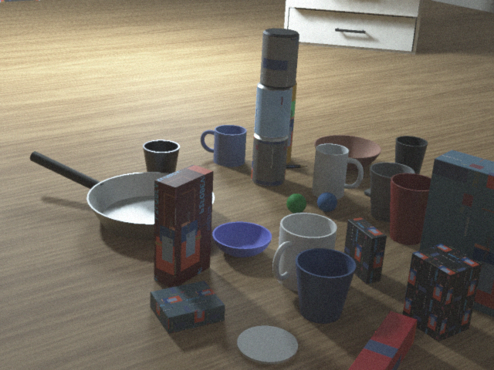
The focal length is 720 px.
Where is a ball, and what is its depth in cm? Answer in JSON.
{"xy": [296, 203], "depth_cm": 141.7}
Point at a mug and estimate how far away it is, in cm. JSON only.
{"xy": [333, 170], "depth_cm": 148.7}
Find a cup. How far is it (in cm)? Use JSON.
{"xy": [408, 206], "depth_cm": 130.2}
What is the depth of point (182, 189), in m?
1.10
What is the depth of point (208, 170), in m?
1.16
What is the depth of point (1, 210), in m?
1.38
